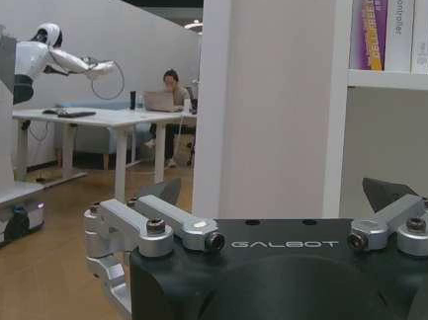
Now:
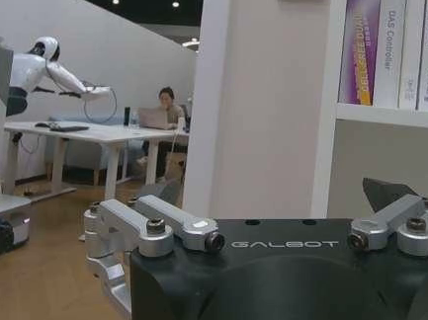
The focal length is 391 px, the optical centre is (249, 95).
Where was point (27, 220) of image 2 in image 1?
[41, 205]
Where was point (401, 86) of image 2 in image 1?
[414, 50]
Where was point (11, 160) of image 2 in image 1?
[21, 147]
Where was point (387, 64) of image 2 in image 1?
[399, 29]
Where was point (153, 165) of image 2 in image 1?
[162, 148]
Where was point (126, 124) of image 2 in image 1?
[132, 108]
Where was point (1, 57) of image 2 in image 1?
[4, 45]
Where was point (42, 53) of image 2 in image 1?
[45, 40]
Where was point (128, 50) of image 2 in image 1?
[131, 34]
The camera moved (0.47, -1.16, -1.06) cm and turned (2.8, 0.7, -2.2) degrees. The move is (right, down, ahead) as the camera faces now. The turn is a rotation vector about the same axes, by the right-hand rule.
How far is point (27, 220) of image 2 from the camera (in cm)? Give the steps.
Same point in image 1: (41, 205)
Lens distortion: small
Without the rotation = (41, 205) rotated by (-2.8, -0.7, 2.2) degrees = (27, 218)
Disparity in y = 218 - 220 = -2 px, too small to triangulate
Estimated depth ~ 246.1 cm
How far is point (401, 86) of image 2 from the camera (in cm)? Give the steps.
Same point in image 1: (414, 50)
Lens distortion: small
Without the rotation = (414, 50) rotated by (-2.8, -0.7, 2.2) degrees = (409, 76)
Disparity in y = 76 - 86 = -10 px
Pixels from centre = 76 - 95 = -19 px
Depth = (focal length * move down - pixels from centre * move ahead) / disparity = (391 * (-1.16) - (-19) * (-1.06)) / (-10) = (-453.56 - 20.14) / (-10) = -473.7 / (-10) = 47.4 cm
